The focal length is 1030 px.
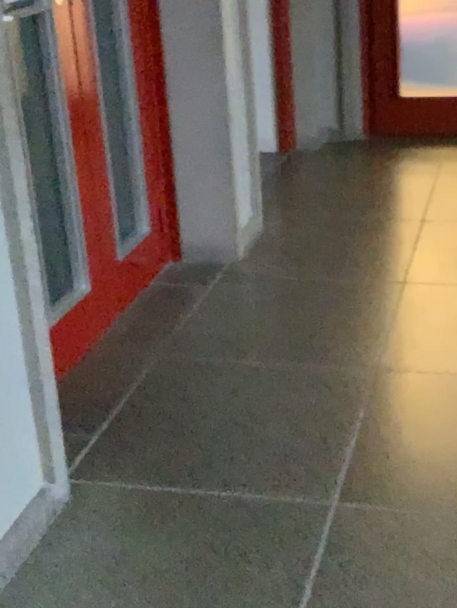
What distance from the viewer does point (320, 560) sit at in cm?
226

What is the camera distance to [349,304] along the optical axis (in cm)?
347

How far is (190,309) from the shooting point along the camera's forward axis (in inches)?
140

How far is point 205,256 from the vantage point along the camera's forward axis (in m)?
3.95

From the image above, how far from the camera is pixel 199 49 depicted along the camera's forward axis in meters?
3.67

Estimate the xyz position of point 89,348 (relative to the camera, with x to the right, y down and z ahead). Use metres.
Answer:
(-0.43, 0.14, 3.29)

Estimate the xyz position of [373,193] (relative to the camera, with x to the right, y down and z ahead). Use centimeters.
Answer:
(65, -49, 459)

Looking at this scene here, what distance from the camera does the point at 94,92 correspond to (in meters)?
3.33

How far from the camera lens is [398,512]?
7.85ft

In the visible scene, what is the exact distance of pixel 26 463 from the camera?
241 centimetres

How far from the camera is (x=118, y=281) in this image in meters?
3.49

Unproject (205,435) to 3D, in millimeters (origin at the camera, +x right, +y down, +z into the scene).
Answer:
(-61, 345, 2775)
